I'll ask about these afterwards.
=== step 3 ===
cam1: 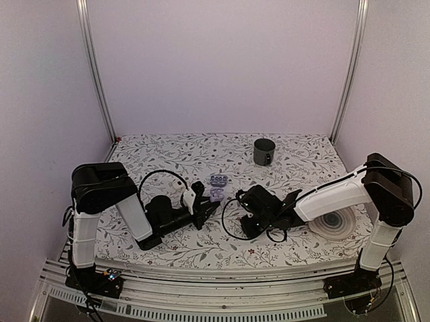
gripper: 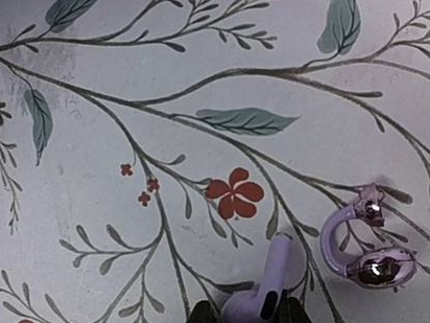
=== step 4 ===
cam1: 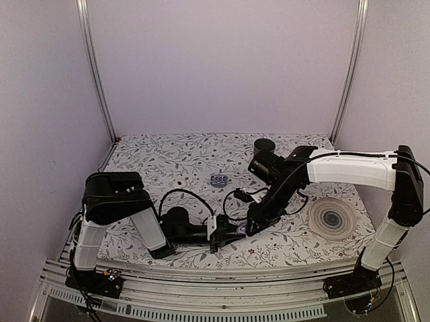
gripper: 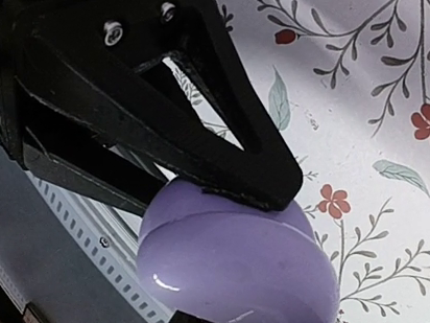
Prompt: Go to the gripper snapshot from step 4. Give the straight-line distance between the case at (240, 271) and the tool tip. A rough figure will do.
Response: 0.04 m

